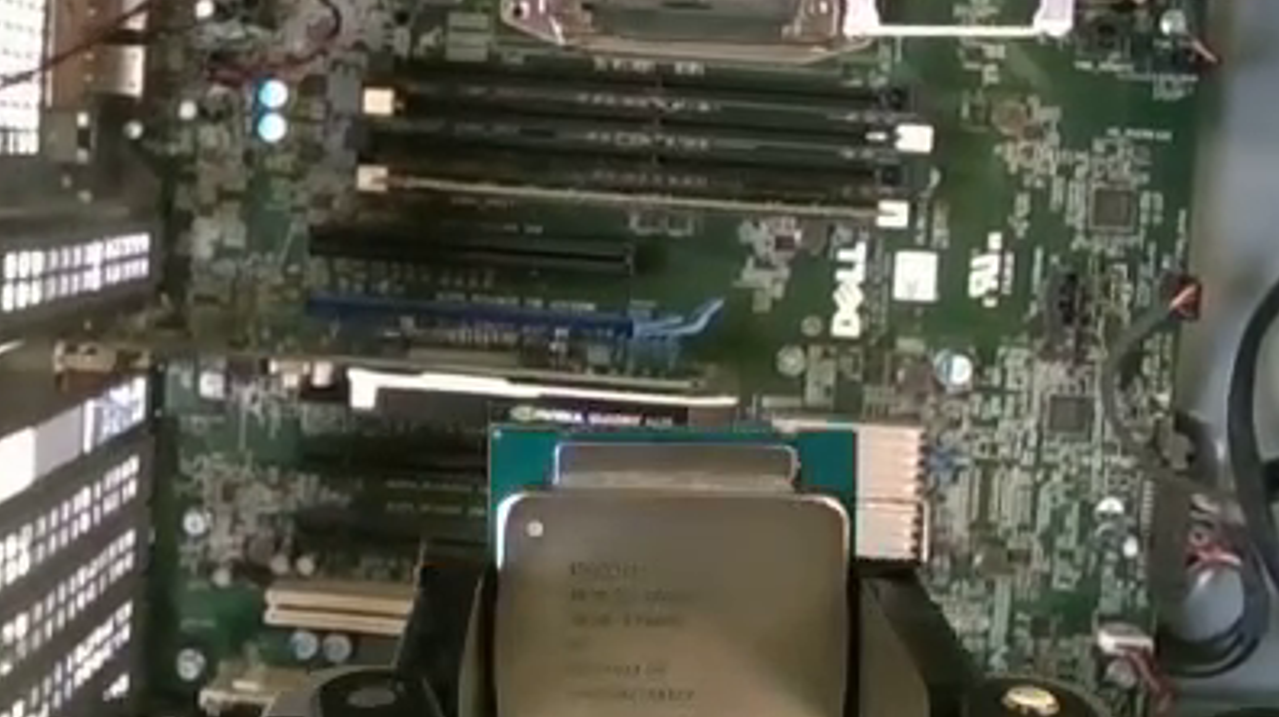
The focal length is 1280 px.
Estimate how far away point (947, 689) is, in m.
0.12
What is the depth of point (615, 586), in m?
0.16
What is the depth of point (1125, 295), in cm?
35.7
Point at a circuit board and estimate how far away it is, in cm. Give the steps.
Location: (692, 46)
Edges: (167, 127), (1198, 131)
Apparent span = sqrt((1198 - 167)^2 + (131 - 127)^2) = 1031 px
True span ≈ 28.8 cm
Distance from the camera = focal length * true span / apparent span = 1280 * 28.8 / 1031 = 35.8 cm
